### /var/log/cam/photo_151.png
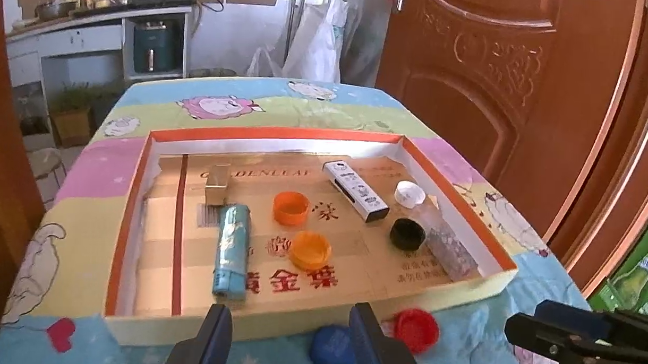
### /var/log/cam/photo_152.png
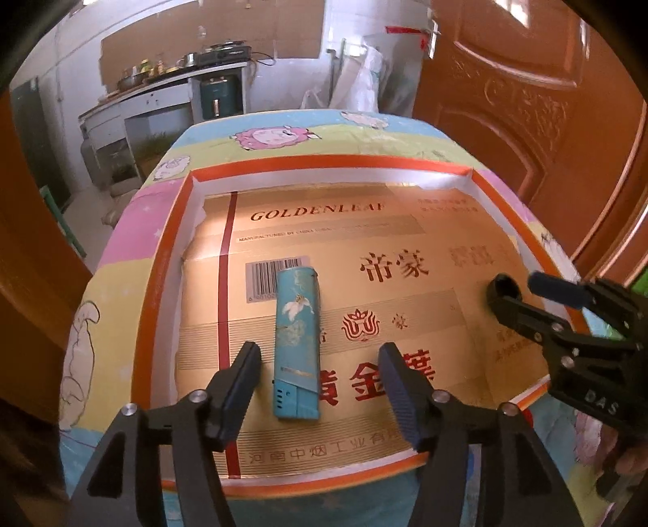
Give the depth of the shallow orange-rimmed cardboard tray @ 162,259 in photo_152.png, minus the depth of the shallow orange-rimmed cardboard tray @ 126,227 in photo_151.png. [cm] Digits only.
-8.3
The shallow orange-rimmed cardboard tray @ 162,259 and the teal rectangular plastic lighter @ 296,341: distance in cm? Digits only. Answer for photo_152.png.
9.6
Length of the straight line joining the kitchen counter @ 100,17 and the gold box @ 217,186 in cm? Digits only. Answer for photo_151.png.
155.7
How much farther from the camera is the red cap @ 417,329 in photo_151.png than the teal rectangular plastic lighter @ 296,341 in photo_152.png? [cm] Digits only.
8.1
